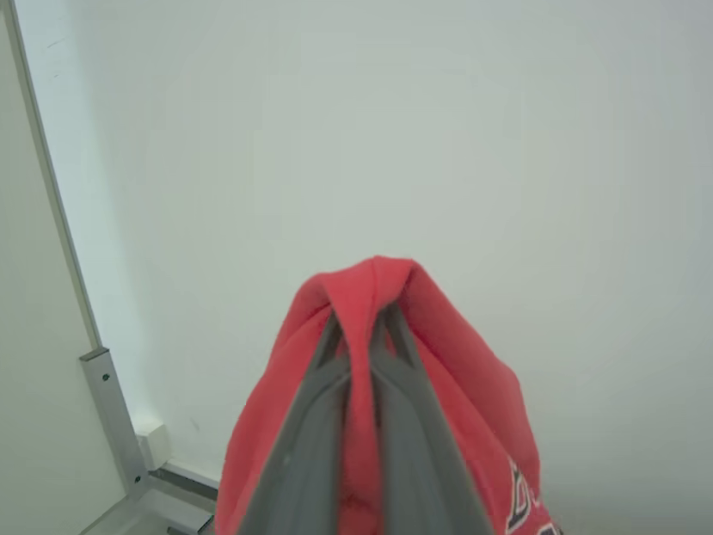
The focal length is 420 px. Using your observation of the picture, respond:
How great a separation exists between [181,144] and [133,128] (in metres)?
0.099

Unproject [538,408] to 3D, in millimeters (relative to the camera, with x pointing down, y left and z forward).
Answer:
(169, -217, 486)

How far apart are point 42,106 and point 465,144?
2.054 feet

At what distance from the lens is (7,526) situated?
1.966ft

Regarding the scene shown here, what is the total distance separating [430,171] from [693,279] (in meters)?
0.290

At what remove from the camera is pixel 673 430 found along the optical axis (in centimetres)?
43.0

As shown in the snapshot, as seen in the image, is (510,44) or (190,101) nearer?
(510,44)

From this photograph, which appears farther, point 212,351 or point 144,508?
point 144,508

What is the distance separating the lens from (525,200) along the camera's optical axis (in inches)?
17.92

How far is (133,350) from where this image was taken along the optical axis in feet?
2.483

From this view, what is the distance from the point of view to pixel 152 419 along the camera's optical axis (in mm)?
779

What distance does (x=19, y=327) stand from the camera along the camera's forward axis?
0.613 metres

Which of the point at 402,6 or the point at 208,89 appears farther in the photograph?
the point at 208,89

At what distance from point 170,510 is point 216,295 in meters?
0.443

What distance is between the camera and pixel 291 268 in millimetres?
593

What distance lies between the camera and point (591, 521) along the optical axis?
1.579 ft

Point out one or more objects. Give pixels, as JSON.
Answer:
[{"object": "red garment", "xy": [467, 385]}]

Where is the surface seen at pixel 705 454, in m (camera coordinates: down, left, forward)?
(0.199, -0.374, 0.420)
